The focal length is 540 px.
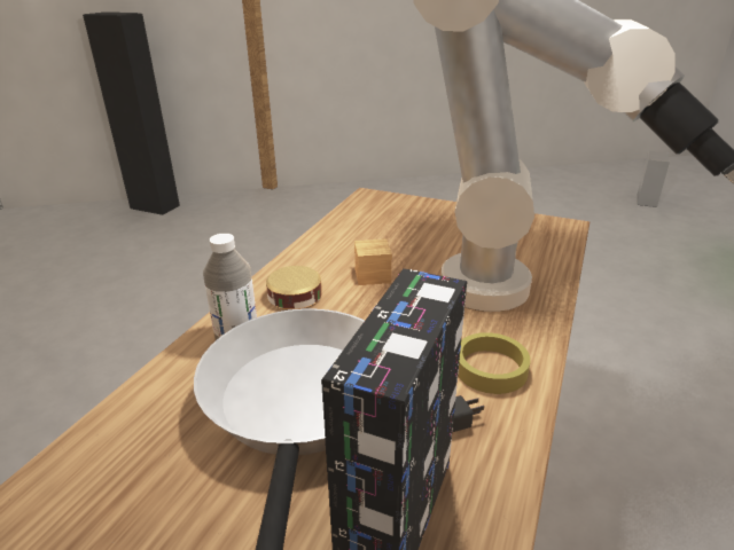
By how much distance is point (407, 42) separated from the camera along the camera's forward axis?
2743mm

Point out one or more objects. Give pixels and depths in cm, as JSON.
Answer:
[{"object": "box", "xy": [393, 414], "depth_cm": 33.9}, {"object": "can", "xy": [294, 288], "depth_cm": 81.1}, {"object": "bottle", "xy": [228, 285], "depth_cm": 69.5}]

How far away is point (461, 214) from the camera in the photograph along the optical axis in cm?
75.6

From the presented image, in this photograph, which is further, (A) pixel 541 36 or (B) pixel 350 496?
(A) pixel 541 36

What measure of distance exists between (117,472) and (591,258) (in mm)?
2077

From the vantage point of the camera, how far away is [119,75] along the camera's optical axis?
2357mm

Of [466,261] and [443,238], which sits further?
[443,238]

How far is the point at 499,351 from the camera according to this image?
72.8 centimetres

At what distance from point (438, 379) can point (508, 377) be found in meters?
0.260

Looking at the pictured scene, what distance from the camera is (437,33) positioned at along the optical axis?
68.6 centimetres

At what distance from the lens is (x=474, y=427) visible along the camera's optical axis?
0.613 metres

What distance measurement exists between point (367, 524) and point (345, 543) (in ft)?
0.129

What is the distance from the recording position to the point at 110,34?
2277 millimetres

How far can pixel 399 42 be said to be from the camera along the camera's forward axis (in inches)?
107.71

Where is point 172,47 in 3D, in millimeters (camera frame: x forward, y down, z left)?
(2546, -1069, 913)

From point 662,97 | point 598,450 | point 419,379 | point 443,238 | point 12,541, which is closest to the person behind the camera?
point 419,379

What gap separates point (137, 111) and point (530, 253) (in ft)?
6.795

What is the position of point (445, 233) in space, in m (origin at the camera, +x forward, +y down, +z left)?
(1.051, -0.081, -0.152)
